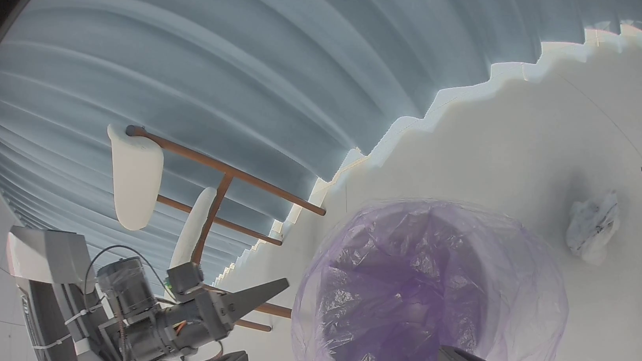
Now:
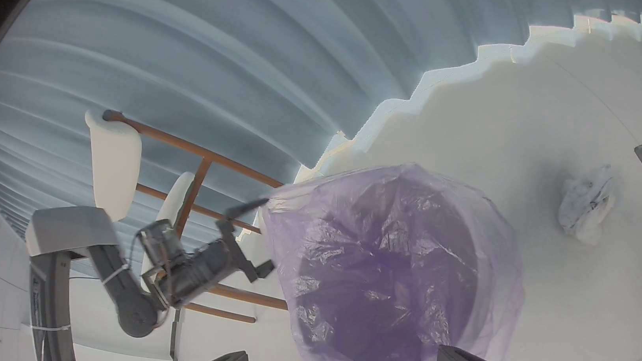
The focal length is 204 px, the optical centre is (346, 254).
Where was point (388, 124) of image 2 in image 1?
[403, 141]
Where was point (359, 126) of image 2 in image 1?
[374, 142]
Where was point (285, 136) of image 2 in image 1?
[304, 152]
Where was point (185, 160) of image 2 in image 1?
[207, 174]
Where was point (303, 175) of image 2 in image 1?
[320, 187]
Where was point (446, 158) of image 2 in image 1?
[460, 177]
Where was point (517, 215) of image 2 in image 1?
[527, 236]
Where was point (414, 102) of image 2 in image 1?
[428, 120]
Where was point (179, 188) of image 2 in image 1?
[202, 203]
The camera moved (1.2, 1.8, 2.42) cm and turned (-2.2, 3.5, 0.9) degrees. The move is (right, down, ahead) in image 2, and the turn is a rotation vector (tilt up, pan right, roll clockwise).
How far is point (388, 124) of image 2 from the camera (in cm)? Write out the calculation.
Same point in image 1: (403, 141)
Lens distortion: too large to triangulate
Depth by eye ≈ 59.0 cm
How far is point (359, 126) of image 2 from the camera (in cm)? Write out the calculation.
Same point in image 1: (374, 142)
Lens distortion: too large to triangulate
Depth by eye ≈ 61.4 cm
